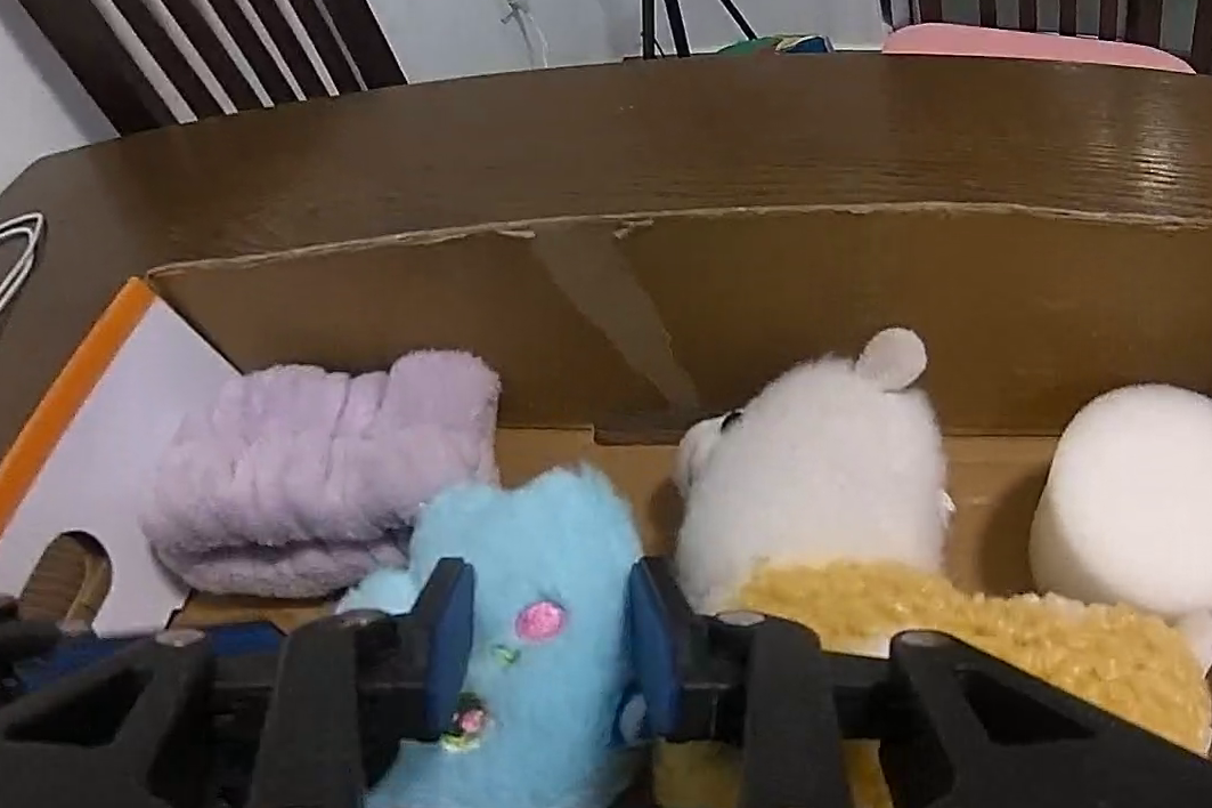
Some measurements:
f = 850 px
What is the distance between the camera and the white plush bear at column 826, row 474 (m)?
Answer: about 0.152 metres
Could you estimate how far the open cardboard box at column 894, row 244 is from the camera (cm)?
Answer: about 17.3 centimetres
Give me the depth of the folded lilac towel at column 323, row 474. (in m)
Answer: about 0.205 metres
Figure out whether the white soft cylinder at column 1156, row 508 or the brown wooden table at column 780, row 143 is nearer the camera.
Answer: the white soft cylinder
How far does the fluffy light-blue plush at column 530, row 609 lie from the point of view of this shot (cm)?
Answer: about 13.7 centimetres
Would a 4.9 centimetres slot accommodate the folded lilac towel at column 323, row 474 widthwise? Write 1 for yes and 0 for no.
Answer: 0
